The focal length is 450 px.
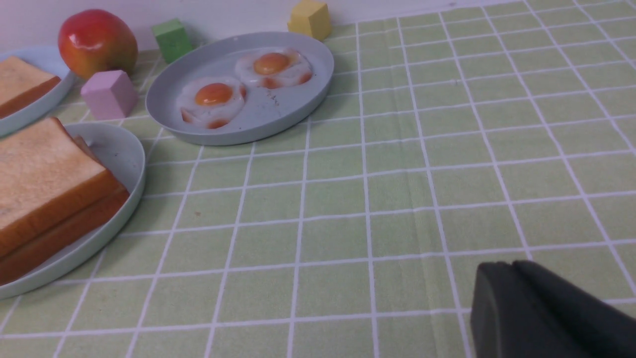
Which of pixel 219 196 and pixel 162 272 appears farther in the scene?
pixel 219 196

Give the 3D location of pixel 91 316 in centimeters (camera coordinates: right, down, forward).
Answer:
(-15.1, 8.3, 29.0)

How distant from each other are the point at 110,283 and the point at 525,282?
28.6 cm

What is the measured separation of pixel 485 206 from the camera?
30.3 centimetres

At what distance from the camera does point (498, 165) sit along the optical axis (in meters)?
0.33

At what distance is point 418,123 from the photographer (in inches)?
14.87

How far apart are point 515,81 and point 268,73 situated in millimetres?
236

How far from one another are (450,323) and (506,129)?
0.577ft

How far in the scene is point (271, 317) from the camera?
26.9cm

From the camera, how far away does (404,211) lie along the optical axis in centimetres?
31.2

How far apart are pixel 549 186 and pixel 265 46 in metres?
0.33

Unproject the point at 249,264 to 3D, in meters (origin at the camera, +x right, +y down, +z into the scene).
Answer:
(-0.052, 0.051, 0.300)

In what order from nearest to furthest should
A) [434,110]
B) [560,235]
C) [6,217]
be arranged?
1. [560,235]
2. [6,217]
3. [434,110]

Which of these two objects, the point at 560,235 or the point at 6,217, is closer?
the point at 560,235

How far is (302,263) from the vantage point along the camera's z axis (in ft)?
0.96

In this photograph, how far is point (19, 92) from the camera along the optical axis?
488mm

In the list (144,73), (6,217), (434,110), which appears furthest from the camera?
(144,73)

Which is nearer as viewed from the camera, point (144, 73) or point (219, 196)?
point (219, 196)

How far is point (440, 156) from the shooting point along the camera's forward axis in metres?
0.34

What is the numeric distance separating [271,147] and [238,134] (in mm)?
30

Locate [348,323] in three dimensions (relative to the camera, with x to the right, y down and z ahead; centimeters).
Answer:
(1.2, 7.8, 25.9)

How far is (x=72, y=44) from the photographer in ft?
1.53

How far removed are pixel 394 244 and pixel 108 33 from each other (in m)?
0.38
